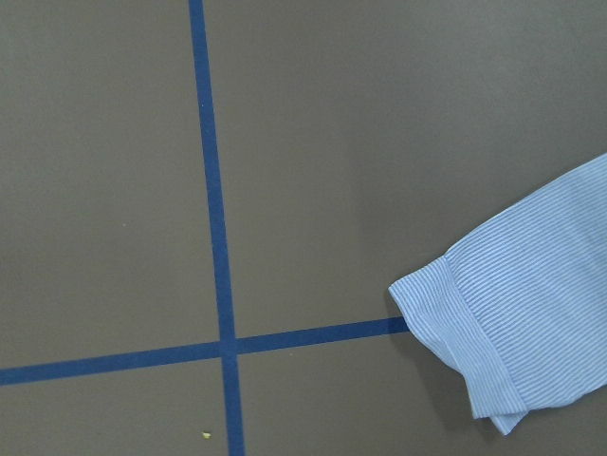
I want to know how far point [117, 191] is from the camera. A rough figure will do. Answer in a sentence. -> Relative to the camera, point [117, 191] sits at a depth of 12 inches.
What's the depth to point [78, 100]? A rough figure will do. Answer in a sentence. -> Point [78, 100] has a depth from the camera of 12 inches.
Estimate the distance between the camera and point [546, 411]. A rough figure will do. Answer in a sentence. -> In this image, the depth of point [546, 411] is roughly 11 inches.
